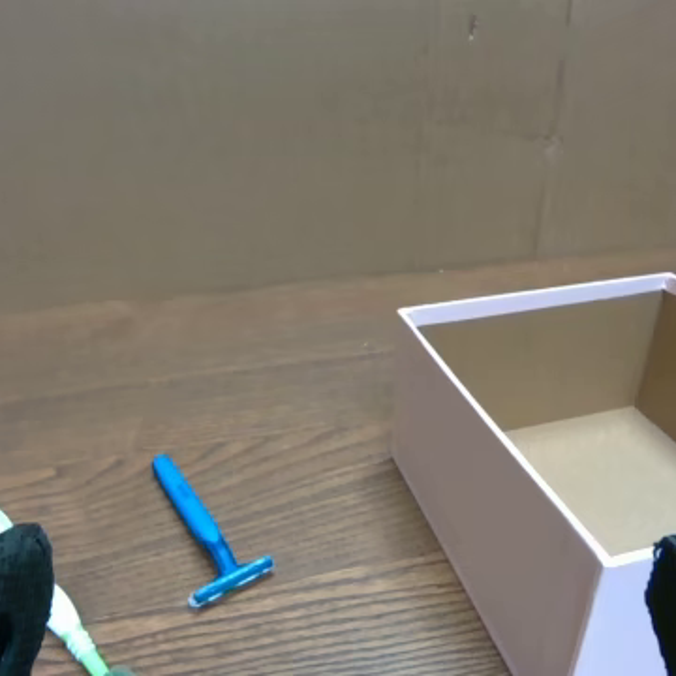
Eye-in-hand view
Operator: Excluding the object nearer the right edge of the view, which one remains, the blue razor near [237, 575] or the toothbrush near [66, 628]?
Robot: The toothbrush
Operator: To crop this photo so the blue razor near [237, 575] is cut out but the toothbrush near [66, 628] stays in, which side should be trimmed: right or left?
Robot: Right
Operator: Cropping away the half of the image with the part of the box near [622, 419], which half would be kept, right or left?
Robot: Left
